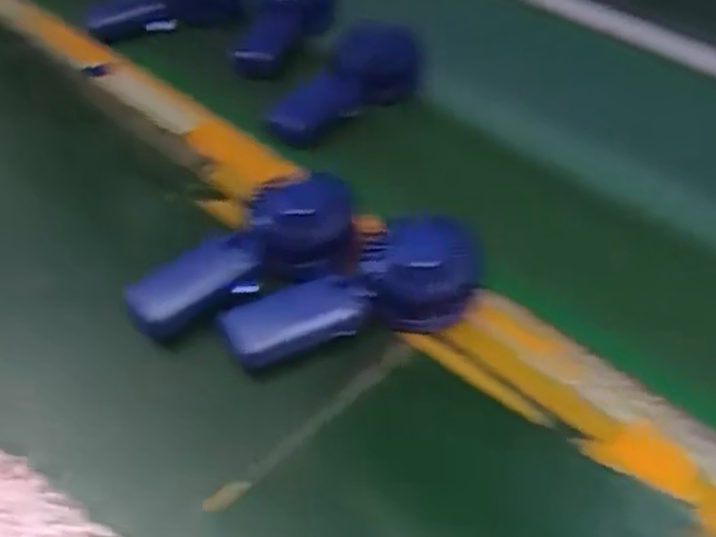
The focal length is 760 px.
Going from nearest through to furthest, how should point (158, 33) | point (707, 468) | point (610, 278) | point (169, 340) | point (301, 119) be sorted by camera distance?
1. point (707, 468)
2. point (169, 340)
3. point (610, 278)
4. point (301, 119)
5. point (158, 33)

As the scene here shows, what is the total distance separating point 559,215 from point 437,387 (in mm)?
205

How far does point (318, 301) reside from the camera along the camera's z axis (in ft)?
1.702

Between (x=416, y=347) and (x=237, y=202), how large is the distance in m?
0.199

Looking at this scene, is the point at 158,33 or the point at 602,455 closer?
the point at 602,455

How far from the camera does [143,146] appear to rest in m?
0.664

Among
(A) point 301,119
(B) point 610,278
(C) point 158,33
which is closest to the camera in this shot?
(B) point 610,278

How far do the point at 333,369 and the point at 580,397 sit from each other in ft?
0.530

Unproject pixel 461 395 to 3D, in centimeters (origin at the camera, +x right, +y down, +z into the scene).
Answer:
(6.8, 8.3, 49.8)

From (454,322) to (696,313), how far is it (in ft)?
0.586

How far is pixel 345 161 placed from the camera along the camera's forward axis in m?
0.680

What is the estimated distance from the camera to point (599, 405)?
487 mm

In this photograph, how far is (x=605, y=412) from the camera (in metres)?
0.483

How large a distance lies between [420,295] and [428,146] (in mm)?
208

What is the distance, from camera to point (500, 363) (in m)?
0.508

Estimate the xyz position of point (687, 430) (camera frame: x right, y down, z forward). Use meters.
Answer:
(0.205, 0.101, 0.474)

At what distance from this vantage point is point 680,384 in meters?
0.550

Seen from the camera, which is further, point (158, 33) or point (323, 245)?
point (158, 33)

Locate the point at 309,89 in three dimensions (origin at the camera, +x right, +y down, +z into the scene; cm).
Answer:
(-4.4, -16.4, 70.7)

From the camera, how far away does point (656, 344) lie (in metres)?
0.555

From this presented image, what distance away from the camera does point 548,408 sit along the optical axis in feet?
1.590
